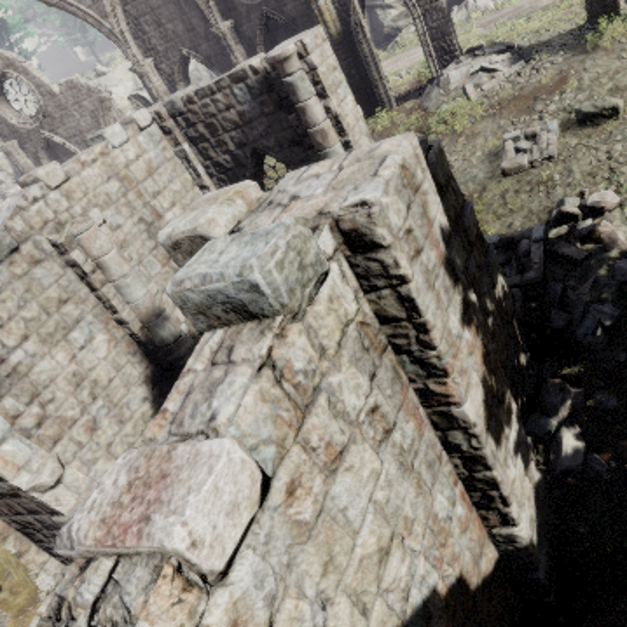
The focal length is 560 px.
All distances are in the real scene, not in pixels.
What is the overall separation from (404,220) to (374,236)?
38cm

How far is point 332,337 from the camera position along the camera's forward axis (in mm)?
3825

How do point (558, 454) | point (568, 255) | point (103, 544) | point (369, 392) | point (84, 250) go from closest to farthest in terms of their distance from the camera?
1. point (103, 544)
2. point (369, 392)
3. point (558, 454)
4. point (568, 255)
5. point (84, 250)

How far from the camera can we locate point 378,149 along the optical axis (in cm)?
468

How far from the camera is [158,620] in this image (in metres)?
2.33

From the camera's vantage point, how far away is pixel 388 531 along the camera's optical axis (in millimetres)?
4031

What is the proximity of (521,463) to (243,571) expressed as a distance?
14.3ft

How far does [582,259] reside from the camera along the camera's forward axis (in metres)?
9.35

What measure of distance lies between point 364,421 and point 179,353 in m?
11.3

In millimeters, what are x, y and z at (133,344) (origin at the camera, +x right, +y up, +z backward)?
(-4193, -834, -14389)

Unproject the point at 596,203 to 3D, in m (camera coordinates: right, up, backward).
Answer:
(5.61, 2.16, -10.46)

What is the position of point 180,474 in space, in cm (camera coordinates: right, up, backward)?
(-60, -77, -271)

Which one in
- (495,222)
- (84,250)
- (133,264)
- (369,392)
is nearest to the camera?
(369,392)

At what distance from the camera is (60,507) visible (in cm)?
1019

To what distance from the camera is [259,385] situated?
3.11 m

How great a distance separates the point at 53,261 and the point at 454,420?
10827 millimetres

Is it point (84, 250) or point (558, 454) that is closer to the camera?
point (558, 454)

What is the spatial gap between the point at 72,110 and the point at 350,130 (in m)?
15.5

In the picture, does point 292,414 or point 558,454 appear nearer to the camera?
point 292,414

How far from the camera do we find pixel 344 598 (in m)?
3.43

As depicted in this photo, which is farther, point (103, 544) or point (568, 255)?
point (568, 255)

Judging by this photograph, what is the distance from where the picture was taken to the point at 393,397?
446 centimetres

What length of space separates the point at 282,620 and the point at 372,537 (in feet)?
3.56
